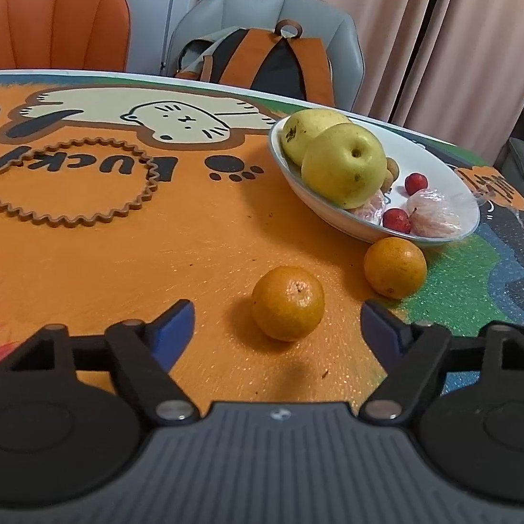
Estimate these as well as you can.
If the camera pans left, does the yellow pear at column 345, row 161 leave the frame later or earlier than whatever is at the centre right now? earlier
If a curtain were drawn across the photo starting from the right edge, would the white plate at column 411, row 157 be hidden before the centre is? yes
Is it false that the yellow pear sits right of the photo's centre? no
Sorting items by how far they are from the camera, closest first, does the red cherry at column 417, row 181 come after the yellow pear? yes
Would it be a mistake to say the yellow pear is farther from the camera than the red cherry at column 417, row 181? yes
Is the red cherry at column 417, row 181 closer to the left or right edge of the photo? right
